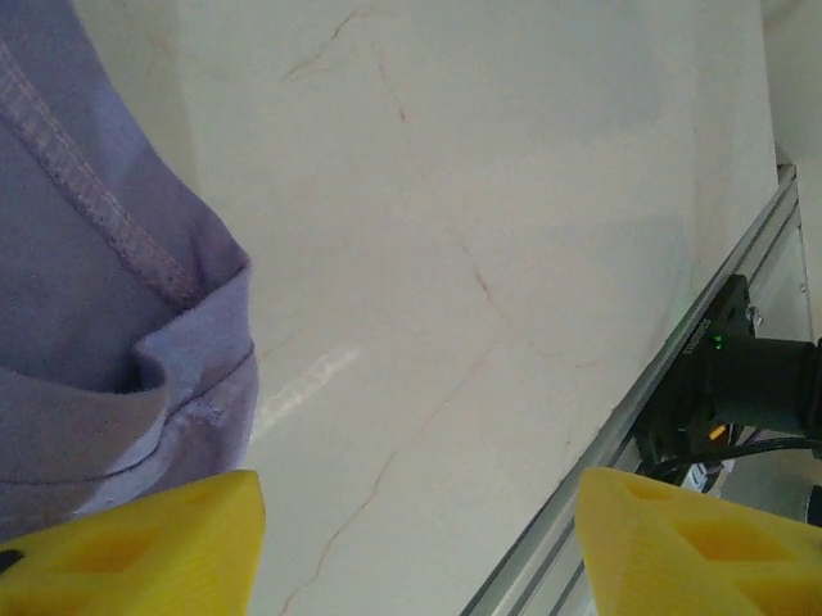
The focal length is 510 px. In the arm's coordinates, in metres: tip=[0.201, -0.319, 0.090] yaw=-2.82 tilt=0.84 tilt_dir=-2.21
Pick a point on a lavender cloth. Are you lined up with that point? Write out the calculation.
Lavender cloth: pixel (130, 366)
Where the gripper would land if lowered vertically: (257, 428)
Error right in the picture ≈ -0.033 m
Error up in the picture ≈ 0.021 m
Picture right, in the arm's axes = (cos(yaw), sin(yaw)) = (cos(-2.82), sin(-2.82)) = (-0.949, -0.316)
Picture up, in the arm's axes = (-sin(yaw), cos(yaw)) = (0.316, -0.949)
Move = error right * picture right + error up * picture up = -0.033 * (-0.949, -0.316) + 0.021 * (0.316, -0.949) = (0.038, -0.010) m
Goal = tip + move = (0.201, -0.319) + (0.038, -0.010) = (0.239, -0.329) m
Length of the move = sqrt(0.038^2 + (-0.010)^2) = 0.039 m
Lined up (within 0.02 m)? 0.039 >= 0.02, so no
